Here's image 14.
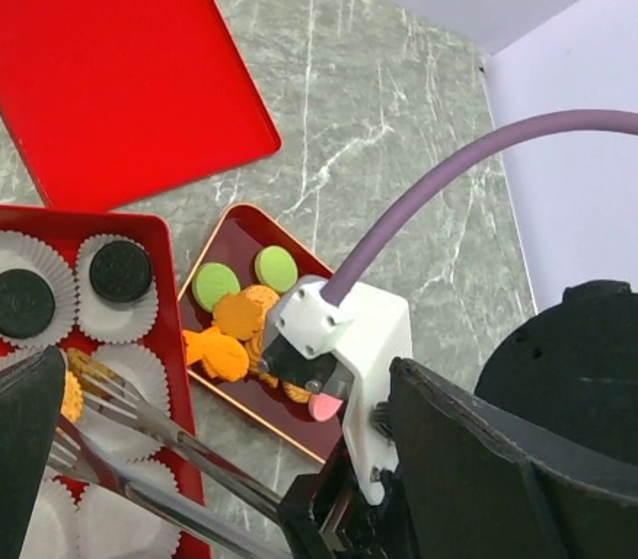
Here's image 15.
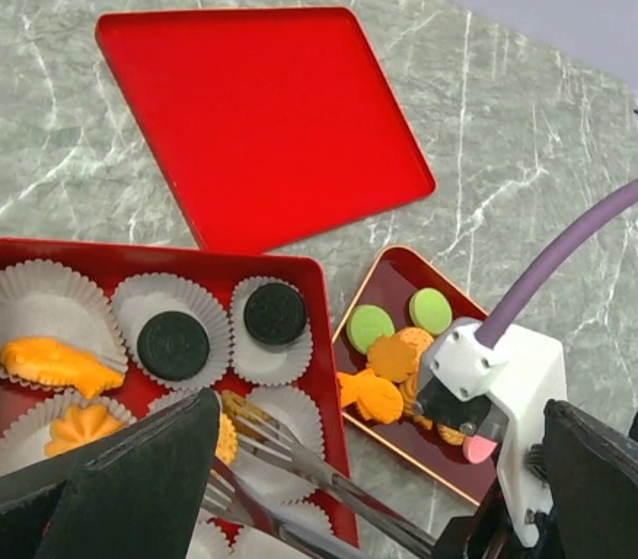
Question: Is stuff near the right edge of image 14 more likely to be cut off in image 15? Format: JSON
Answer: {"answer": "yes"}

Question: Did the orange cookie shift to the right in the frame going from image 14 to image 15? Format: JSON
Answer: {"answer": "yes"}

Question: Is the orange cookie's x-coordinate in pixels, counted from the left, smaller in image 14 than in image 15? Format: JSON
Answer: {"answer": "yes"}

